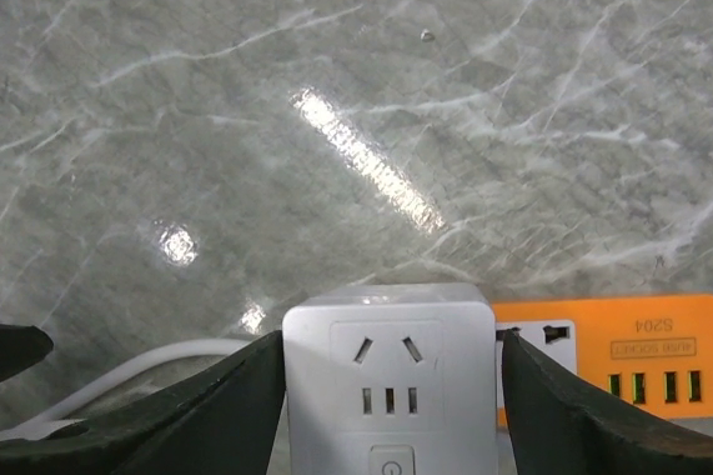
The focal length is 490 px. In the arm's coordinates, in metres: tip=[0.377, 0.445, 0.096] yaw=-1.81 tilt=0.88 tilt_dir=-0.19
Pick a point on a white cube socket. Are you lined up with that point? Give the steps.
White cube socket: pixel (390, 404)
Going straight down, the gripper lands at: (391, 344)
Gap right in the picture ≈ 0.002 m
Gap up in the picture ≈ -0.015 m
Picture right, in the arm's axes = (cos(yaw), sin(yaw)) = (cos(-1.81), sin(-1.81)) = (-0.237, -0.972)
Picture up, in the arm's axes = (-sin(yaw), cos(yaw)) = (0.972, -0.237)
Move = gap right · picture right + gap up · picture up = 0.002 · (-0.237, -0.972) + (-0.015) · (0.972, -0.237) = (-0.015, 0.002) m
Goal = tip + move = (0.377, 0.445) + (-0.015, 0.002) = (0.362, 0.447) m
Distance to move = √((-0.015)² + 0.002²) = 0.015 m
Lined up (within 0.02 m)? 0.015 < 0.02, so yes
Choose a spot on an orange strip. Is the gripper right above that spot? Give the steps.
Orange strip: pixel (624, 354)
Going straight down, the gripper lands at: (391, 344)
Gap right in the picture ≈ 0.088 m
Gap up in the picture ≈ -0.009 m
Picture right, in the arm's axes = (cos(yaw), sin(yaw)) = (cos(-1.81), sin(-1.81)) = (-0.237, -0.972)
Picture up, in the arm's axes = (-sin(yaw), cos(yaw)) = (0.972, -0.237)
Move = gap right · picture right + gap up · picture up = 0.088 · (-0.237, -0.972) + (-0.009) · (0.972, -0.237) = (-0.030, -0.083) m
Goal = tip + move = (0.377, 0.445) + (-0.030, -0.083) = (0.347, 0.362) m
Distance to move = √((-0.030)² + (-0.083)²) = 0.088 m
Lined up (within 0.02 m)? 0.088 ≥ 0.02, so no
